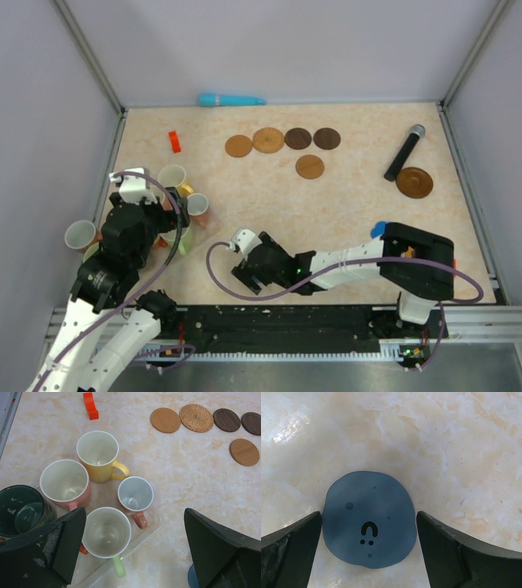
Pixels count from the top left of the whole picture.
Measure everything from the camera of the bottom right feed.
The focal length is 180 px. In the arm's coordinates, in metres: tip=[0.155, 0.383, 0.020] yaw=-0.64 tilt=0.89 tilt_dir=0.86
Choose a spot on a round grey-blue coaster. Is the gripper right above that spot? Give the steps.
Round grey-blue coaster: at (372, 494)
Where the gripper would land: (368, 515)
Offset right in the picture ≈ 0.002 m
Offset up in the picture ≈ 0.017 m
Picture right, in the arm's axes = (cos(yaw), sin(yaw)) = (cos(-0.64), sin(-0.64)) = (0.802, -0.597)
Picture up, in the arm's axes = (-sin(yaw), cos(yaw)) = (0.597, 0.802)
Move = offset right · picture right + offset up · picture up = 0.002 · (0.802, -0.597) + 0.017 · (0.597, 0.802) = (0.012, 0.012) m
New position = tip + move = (0.155, 0.383) + (0.012, 0.012) = (0.167, 0.395) m
Distance to move = √(0.012² + 0.012²) = 0.017 m
Lined up (within 0.02 m)? 0.017 < 0.02, so yes
